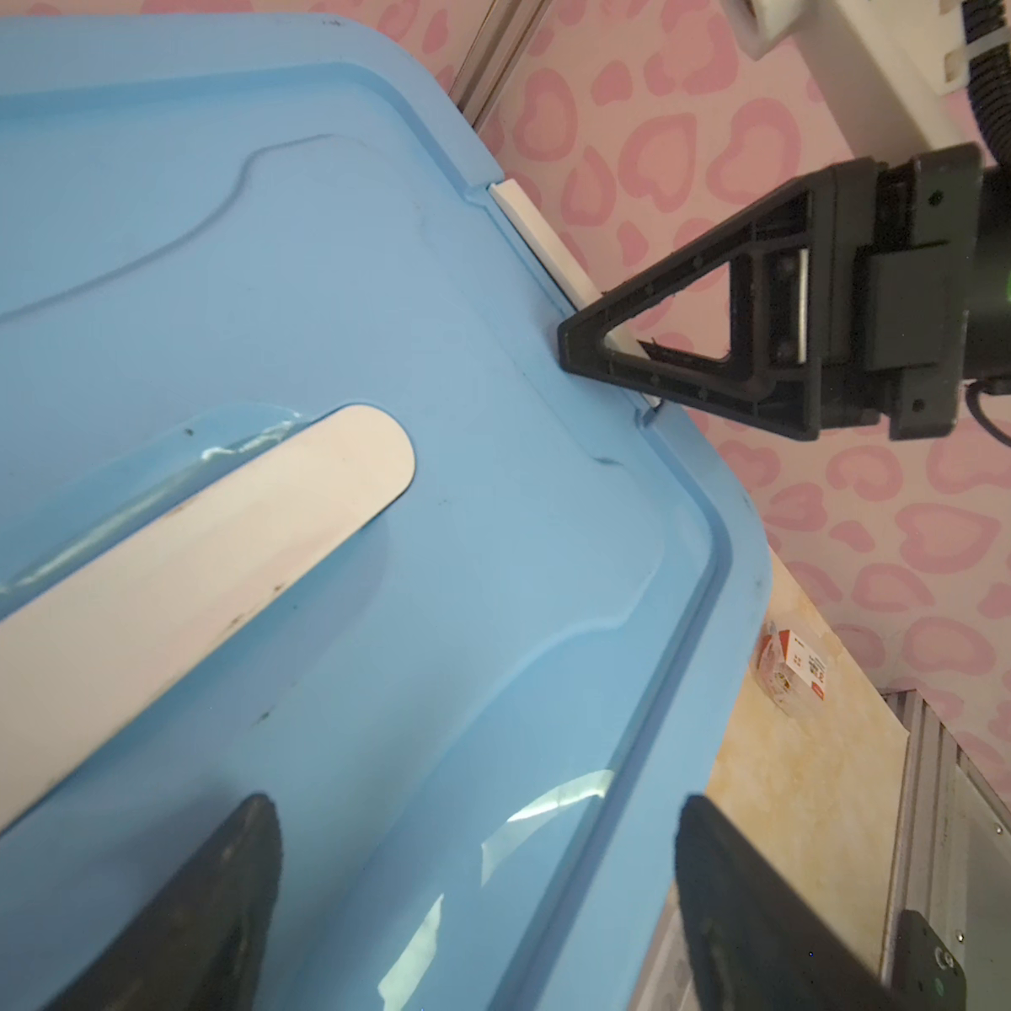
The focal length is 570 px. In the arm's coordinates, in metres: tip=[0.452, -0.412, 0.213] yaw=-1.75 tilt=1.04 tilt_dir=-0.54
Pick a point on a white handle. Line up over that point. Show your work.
White handle: at (104, 648)
Going straight down, the gripper lands at: (408, 829)
Error right in the image ≈ -0.058 m
Error up in the image ≈ 0.026 m
Image right, in the arm's axes = (cos(yaw), sin(yaw)) = (cos(-1.75), sin(-1.75)) = (-0.178, -0.984)
Image up, in the arm's axes = (-sin(yaw), cos(yaw)) = (0.984, -0.178)
Move = error right * image right + error up * image up = -0.058 * (-0.178, -0.984) + 0.026 * (0.984, -0.178) = (0.036, 0.052) m
Target = tip + move = (0.452, -0.412) + (0.036, 0.052) = (0.488, -0.360) m
Length of the move = sqrt(0.036^2 + 0.052^2) = 0.063 m
Lined up to begin with (within 0.02 m)? 0.063 >= 0.02, so no
